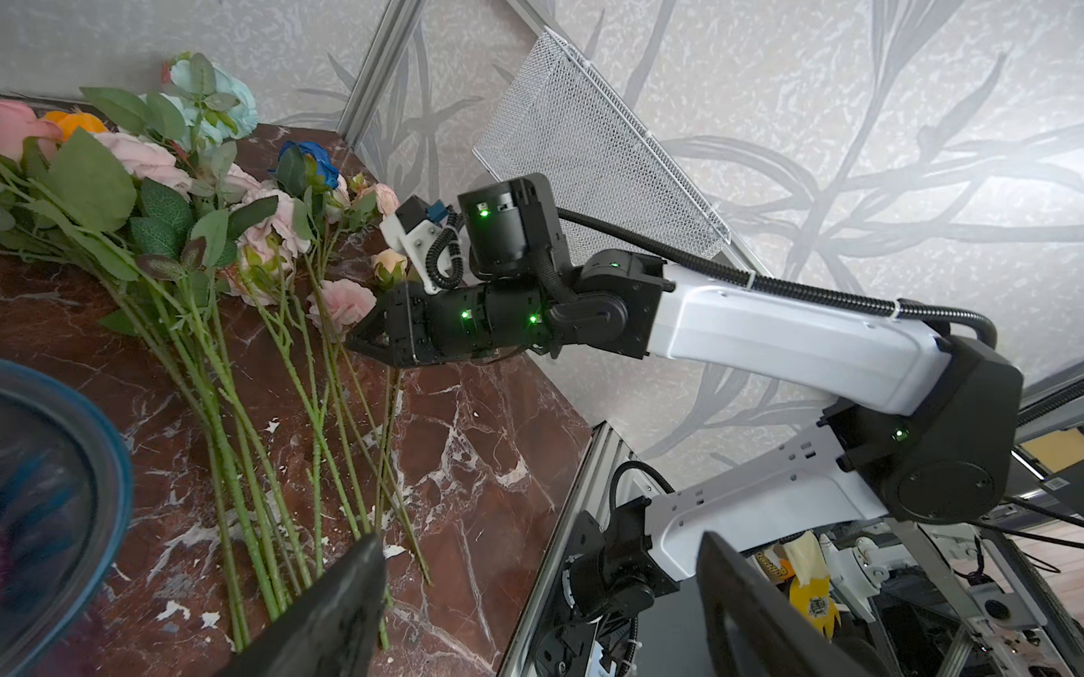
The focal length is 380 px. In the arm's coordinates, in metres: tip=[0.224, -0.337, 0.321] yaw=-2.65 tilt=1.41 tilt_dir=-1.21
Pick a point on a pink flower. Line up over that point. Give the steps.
Pink flower: pixel (148, 161)
Where the gripper would land: below the picture
Offset right in the picture ≈ -0.257 m
Offset up in the picture ≈ 0.299 m
Picture right, in the arm's axes = (cos(yaw), sin(yaw)) = (cos(-2.65), sin(-2.65)) = (-0.882, -0.472)
Picture up, in the arm's axes = (-sin(yaw), cos(yaw)) = (0.472, -0.882)
Move = offset right × picture right + offset up × picture up = -0.257 × (-0.882, -0.472) + 0.299 × (0.472, -0.882) = (0.368, -0.142) m
Goal = tip + move = (0.224, -0.337) + (0.368, -0.142) = (0.592, -0.479) m
Distance to move = √(0.368² + (-0.142)²) = 0.394 m
Lined up before the move (within 0.02 m)? 0.394 ≥ 0.02, so no
